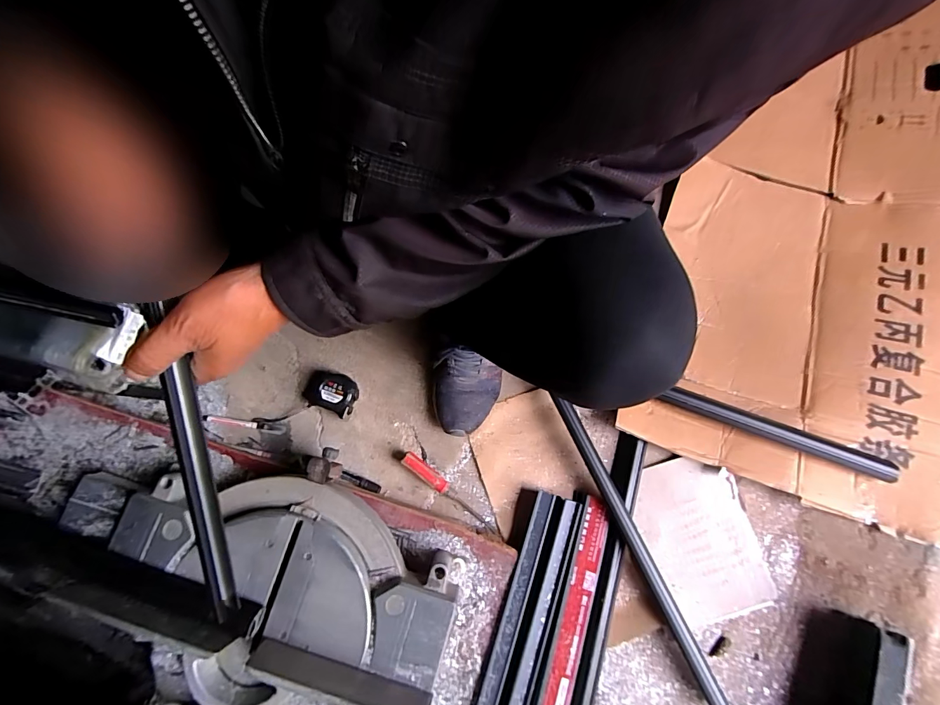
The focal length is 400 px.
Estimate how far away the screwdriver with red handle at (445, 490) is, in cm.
65.2
